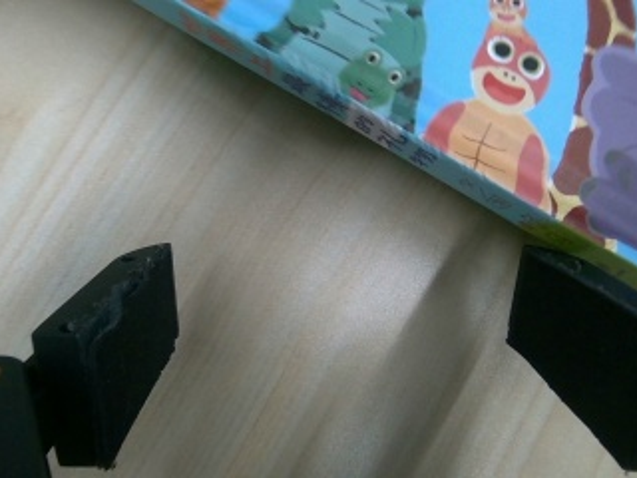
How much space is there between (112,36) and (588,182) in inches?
4.82

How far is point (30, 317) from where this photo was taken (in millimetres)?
105

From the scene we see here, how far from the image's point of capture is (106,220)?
11.0 centimetres

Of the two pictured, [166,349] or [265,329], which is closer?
[166,349]

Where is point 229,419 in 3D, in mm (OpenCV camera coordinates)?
(-22, 45, 106)

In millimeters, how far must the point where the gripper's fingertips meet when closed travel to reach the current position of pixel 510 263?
46

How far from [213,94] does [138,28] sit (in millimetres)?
29

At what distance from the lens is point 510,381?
114 mm

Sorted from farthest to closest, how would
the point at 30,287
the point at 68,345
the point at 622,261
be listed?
the point at 30,287 > the point at 622,261 > the point at 68,345

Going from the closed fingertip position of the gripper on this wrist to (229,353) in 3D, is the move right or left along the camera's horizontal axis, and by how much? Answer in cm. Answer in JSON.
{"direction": "left", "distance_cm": 2.9}

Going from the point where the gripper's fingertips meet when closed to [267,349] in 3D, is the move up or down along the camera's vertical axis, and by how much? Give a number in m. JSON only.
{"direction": "down", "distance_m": 0.021}

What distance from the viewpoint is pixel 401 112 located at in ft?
0.279

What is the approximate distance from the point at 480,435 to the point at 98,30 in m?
0.149

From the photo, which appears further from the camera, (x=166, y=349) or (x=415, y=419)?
(x=415, y=419)

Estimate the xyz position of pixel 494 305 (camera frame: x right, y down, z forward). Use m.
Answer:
(0.047, 0.018, 0.117)

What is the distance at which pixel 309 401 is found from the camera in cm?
10.9

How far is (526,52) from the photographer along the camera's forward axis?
89 millimetres

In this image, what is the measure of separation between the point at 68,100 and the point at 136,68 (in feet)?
0.065

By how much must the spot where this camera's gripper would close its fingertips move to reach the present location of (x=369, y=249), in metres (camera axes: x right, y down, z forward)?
(0.007, -0.005, 0.002)

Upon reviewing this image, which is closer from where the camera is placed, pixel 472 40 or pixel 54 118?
pixel 472 40

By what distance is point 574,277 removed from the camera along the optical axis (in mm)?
75

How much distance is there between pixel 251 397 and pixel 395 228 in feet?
0.188

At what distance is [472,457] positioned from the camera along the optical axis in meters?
0.111

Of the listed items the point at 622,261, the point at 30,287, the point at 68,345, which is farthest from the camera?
the point at 30,287

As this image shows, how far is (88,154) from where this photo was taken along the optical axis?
0.367ft

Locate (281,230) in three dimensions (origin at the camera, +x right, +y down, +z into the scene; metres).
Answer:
(-0.010, -0.002, 0.114)
